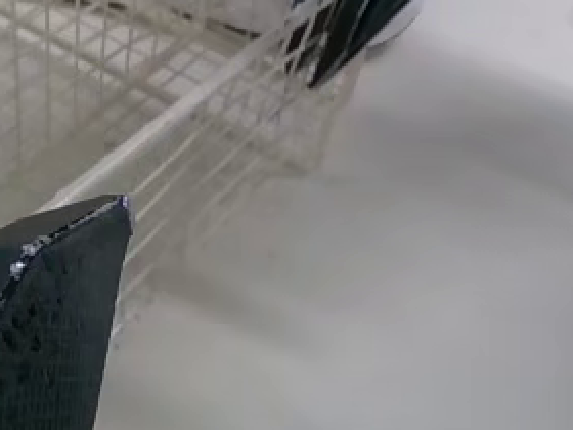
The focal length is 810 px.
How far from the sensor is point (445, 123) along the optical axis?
0.350m

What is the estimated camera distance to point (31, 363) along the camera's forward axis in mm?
73

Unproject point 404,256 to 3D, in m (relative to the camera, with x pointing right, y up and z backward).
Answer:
(0.043, -0.015, -0.292)

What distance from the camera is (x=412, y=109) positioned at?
1.154 feet

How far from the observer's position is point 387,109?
0.348 metres

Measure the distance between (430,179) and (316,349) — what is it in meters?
0.099

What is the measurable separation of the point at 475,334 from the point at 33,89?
184 millimetres

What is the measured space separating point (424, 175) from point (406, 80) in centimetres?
6.2

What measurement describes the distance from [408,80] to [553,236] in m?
0.100

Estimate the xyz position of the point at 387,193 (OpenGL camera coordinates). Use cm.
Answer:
(4.0, 0.9, -31.2)

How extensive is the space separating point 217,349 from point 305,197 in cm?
7.4

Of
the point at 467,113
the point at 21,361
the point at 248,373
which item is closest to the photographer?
the point at 21,361

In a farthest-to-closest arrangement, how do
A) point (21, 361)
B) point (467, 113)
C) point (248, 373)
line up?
point (467, 113)
point (248, 373)
point (21, 361)

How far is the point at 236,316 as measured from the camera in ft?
0.855

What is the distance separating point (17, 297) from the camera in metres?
0.071

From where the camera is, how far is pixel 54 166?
0.286 meters

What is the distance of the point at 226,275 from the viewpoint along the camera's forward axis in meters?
0.270

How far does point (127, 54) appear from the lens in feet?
1.055

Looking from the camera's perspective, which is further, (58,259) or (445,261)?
(445,261)

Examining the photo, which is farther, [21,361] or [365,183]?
[365,183]

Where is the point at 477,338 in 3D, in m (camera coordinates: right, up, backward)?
(0.065, -0.042, -0.274)

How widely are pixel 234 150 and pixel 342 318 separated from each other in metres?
0.073

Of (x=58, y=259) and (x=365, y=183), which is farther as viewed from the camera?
(x=365, y=183)
